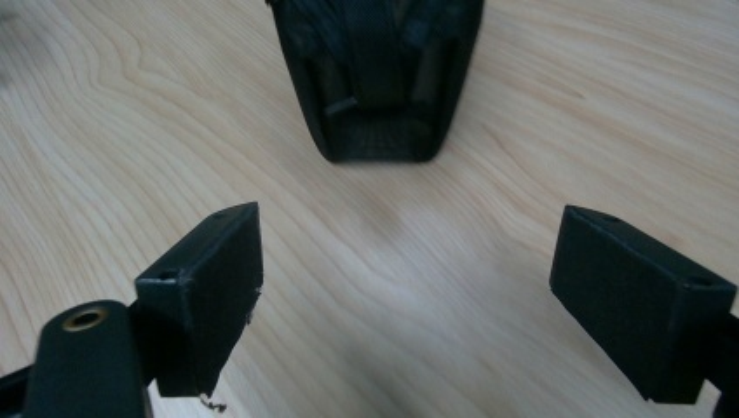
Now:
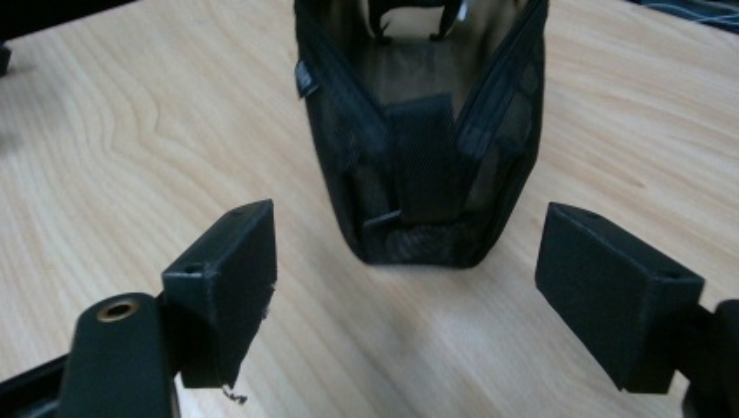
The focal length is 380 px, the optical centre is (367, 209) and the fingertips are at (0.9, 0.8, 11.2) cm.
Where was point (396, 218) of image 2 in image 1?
[354, 106]
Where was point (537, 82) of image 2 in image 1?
out of view
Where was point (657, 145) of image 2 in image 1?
[600, 65]
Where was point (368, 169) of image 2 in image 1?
[326, 58]
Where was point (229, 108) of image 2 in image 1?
[207, 45]
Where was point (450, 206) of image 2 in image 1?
[397, 88]
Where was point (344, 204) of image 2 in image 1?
[308, 93]
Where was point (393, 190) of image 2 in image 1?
[348, 78]
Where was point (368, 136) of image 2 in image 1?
[325, 30]
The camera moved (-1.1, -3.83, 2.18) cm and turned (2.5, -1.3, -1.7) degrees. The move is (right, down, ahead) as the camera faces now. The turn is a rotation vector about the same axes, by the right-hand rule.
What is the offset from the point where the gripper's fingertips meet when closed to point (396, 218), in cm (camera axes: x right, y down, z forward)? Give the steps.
Match in image 1: (354, 106)
Lens distortion: small
With the camera's turn undone = (354, 106) rotated by (-2.5, 1.3, 1.7) degrees = (366, 123)
Shift in y = 123 - 218 = -95 px
Pixels from centre = 123 - 209 = -86 px
Depth = (focal length * move down - pixels from centre * move ahead) / shift = (380 * (-3.83) - (-86) * 2.18) / (-95) = (-1455.4 - (-187.48)) / (-95) = -1267.92 / (-95) = 13.3 cm
Right of the camera = (x - centre x) * depth / focal length = (396 - 367) * 13.3 / 380 = 1.0 cm
Down from the camera = (y - centre y) * depth / focal length = (218 - 209) * 13.3 / 380 = 0.3 cm
Offset = (right, down, depth) - fingertips = (1.0, 0.3, 13.3) - (0.9, 0.8, 11.2) = (0.1, -0.5, 2.1) cm
Between the fingers? no
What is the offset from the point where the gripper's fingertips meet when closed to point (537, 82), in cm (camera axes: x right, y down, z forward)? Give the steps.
Match in image 1: out of view, so can't triangulate
Depth by eye ≈ 13.0 cm
Right of the camera = (x - centre x) * depth / focal length = (537 - 367) * 13.0 / 380 = 5.8 cm
Down from the camera = (y - centre y) * depth / focal length = (82 - 209) * 13.0 / 380 = -4.3 cm
Offset = (right, down, depth) - fingertips = (5.8, -4.3, 13.0) - (0.9, 0.8, 11.2) = (4.9, -5.1, 1.8) cm
Between the fingers? no
